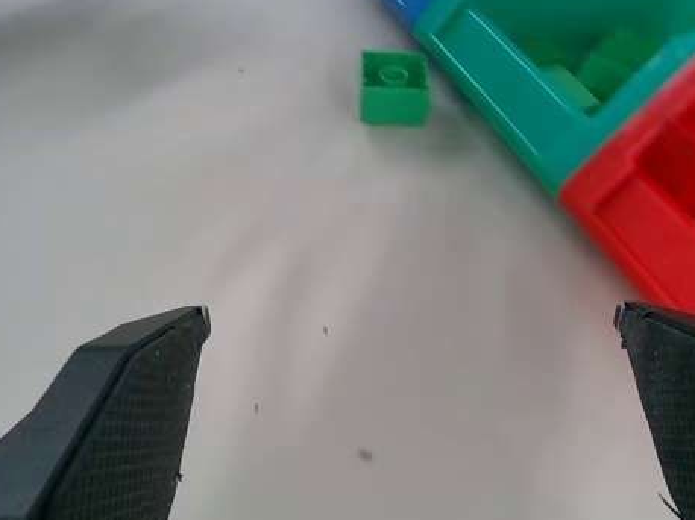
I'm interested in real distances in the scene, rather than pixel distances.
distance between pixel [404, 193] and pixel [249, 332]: 0.09 m
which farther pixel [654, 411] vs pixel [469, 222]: pixel [469, 222]
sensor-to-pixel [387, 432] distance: 0.18 m
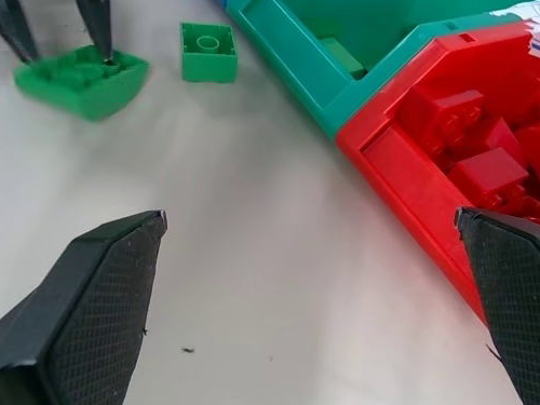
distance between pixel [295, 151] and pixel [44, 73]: 0.13 m
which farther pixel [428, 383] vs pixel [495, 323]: pixel [428, 383]
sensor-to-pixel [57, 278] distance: 0.07 m
